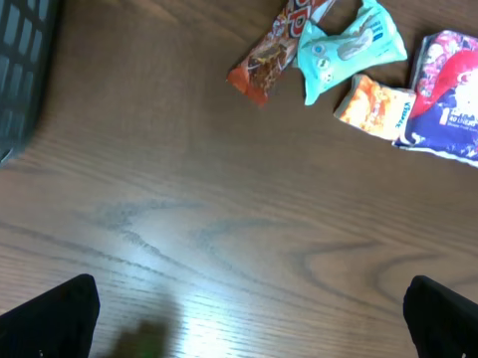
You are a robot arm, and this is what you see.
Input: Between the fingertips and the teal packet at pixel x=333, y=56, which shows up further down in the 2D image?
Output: the fingertips
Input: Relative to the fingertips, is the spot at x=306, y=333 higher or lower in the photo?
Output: lower
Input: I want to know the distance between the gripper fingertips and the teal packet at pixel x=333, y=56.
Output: approximately 11.2 inches
